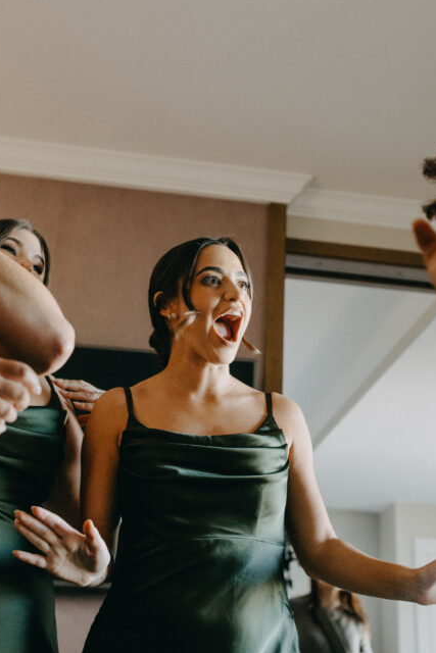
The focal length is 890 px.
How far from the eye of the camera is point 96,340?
3.75m

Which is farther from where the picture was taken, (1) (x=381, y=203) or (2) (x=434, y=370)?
(2) (x=434, y=370)

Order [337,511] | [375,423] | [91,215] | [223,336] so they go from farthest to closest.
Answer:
[337,511], [375,423], [91,215], [223,336]

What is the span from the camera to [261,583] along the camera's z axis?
162cm

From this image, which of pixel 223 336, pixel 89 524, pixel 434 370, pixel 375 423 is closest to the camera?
pixel 89 524

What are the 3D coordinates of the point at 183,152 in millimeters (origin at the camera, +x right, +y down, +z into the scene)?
(-154, -772, 3927)

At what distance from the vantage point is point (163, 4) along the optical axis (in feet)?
9.95

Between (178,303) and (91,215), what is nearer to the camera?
(178,303)

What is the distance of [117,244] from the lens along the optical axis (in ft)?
12.9

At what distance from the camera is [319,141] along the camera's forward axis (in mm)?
3765

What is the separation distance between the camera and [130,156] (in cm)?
396

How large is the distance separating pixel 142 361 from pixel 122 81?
1.12 metres

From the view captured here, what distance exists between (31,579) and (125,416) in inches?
13.9

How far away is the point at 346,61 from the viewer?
3248mm

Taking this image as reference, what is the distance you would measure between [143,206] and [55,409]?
95.3 inches

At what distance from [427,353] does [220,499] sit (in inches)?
171

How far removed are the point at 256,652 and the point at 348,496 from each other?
811 centimetres

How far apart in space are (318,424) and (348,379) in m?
1.03

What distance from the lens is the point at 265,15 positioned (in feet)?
10.0

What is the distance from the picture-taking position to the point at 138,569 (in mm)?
1616

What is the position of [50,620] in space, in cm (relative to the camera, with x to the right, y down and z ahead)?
(-29, 51, 160)

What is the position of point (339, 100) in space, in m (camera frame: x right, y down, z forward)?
(0.48, -0.90, 3.49)

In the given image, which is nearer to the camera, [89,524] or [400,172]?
[89,524]
